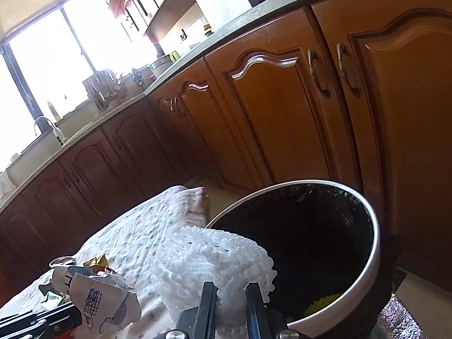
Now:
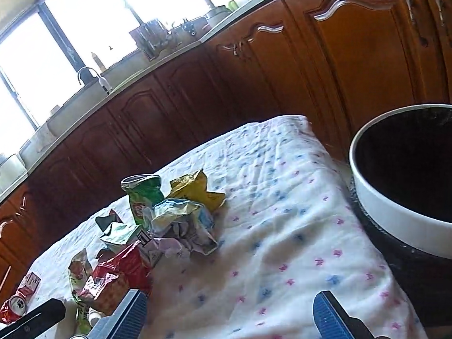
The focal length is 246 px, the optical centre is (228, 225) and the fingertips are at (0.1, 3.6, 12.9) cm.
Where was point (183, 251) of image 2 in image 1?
[86, 320]
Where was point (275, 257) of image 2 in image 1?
[137, 329]
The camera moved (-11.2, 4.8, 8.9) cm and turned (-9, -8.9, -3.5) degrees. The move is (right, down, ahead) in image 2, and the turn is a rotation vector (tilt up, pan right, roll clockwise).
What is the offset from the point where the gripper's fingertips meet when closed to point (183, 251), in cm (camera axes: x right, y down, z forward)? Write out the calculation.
Same point in image 1: (86, 320)
Lens distortion: too large to triangulate
Depth ≈ 23.4 cm
Right of the camera = (x − centre x) × depth ÷ focal length = (183 − 228) × 23.4 ÷ 246 = -4.3 cm
Down from the camera = (y − centre y) × depth ÷ focal length = (251 − 225) × 23.4 ÷ 246 = 2.5 cm
Offset = (right, down, depth) − fingertips = (-4.3, 2.5, 23.4) − (0.1, 3.6, 12.9) = (-4.4, -1.1, 10.5) cm
Would closing now pinch that exact spot? no
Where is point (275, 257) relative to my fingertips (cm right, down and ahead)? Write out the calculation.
Same point in image 1: (137, 329)
Lens distortion: too large to triangulate
Depth ≈ 20.2 cm
Right of the camera = (x − centre x) × depth ÷ focal length = (275 − 228) × 20.2 ÷ 246 = 3.9 cm
Down from the camera = (y − centre y) × depth ÷ focal length = (257 − 225) × 20.2 ÷ 246 = 2.6 cm
Offset = (right, down, depth) − fingertips = (3.9, 2.6, 20.2) − (0.1, 3.6, 12.9) = (3.8, -1.0, 7.3) cm
Would closing now pinch that exact spot? no
